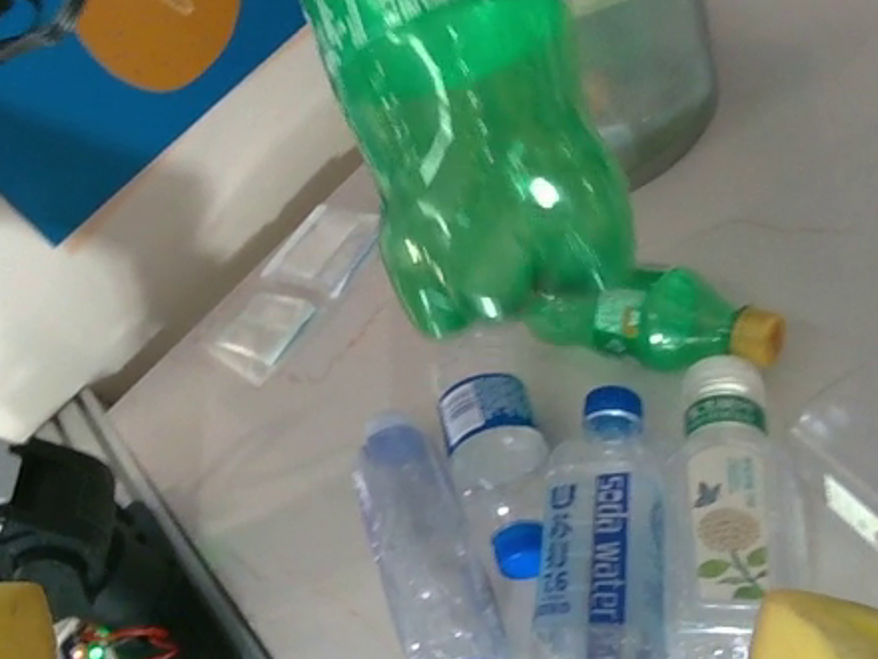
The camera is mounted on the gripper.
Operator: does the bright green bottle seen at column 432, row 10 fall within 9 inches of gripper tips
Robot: Yes.
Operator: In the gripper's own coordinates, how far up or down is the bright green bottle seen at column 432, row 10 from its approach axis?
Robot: Up 2.4 inches.
